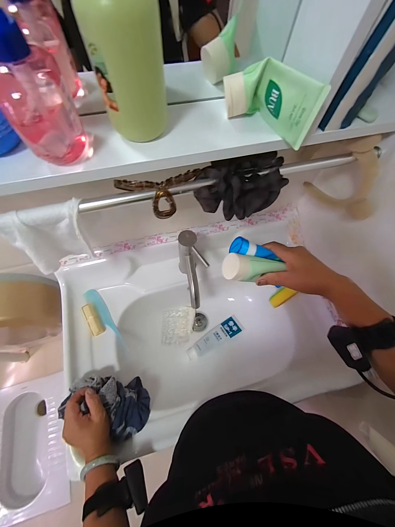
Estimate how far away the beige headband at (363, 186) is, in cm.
41.3
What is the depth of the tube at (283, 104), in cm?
26.5
